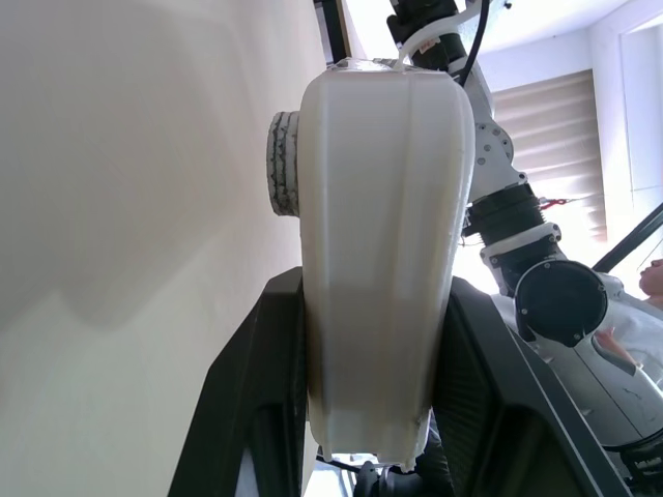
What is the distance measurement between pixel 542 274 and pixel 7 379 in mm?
274

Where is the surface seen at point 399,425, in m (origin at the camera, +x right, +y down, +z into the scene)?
(0.013, 0.035, 0.080)

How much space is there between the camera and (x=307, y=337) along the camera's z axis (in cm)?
7.3

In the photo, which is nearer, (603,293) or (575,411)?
(575,411)

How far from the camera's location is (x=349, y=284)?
6.7cm

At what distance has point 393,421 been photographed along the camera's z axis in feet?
0.26

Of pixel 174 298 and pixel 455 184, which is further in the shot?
pixel 174 298

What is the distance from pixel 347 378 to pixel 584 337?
0.834ft

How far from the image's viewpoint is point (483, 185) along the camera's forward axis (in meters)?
0.29

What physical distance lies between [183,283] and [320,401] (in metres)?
0.09

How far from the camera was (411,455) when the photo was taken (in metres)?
0.08

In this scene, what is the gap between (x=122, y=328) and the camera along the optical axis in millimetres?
123

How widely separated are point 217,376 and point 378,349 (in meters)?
0.03

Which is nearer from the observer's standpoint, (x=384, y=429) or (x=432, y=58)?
(x=384, y=429)

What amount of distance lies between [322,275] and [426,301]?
0.057ft

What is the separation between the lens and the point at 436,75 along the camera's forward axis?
0.06m

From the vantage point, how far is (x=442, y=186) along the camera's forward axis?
0.204ft

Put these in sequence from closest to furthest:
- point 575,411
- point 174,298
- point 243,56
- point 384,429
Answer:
point 575,411, point 384,429, point 174,298, point 243,56

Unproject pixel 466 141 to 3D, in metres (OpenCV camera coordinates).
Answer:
(0.020, -0.017, 0.062)

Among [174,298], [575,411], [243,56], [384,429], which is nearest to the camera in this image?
[575,411]

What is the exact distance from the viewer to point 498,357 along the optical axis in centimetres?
6.0

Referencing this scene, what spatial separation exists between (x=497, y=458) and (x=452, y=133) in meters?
0.05

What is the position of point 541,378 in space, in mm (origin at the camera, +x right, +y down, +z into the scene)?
(31, 19, 60)
